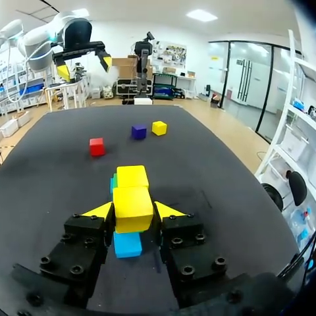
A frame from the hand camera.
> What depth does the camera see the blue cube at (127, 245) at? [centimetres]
roughly 13.1 cm
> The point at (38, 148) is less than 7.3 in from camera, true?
no
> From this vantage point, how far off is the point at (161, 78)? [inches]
roughly 152.1 in
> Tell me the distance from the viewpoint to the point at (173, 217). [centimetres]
roughly 8.1 cm
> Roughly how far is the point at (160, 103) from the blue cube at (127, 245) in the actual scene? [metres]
roughly 3.746 m
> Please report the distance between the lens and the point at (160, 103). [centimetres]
roughly 353.1 cm
